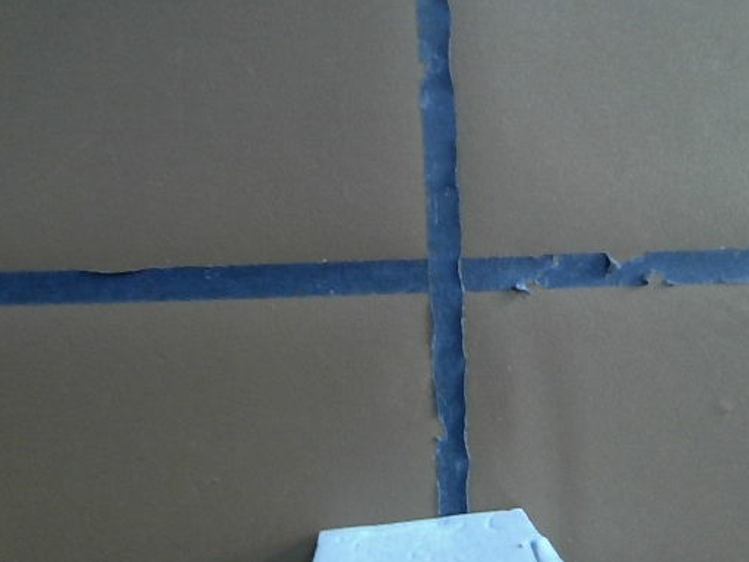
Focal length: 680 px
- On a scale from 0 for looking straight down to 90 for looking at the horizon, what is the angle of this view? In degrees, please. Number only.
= 2
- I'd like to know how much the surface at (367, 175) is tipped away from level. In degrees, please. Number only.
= 0
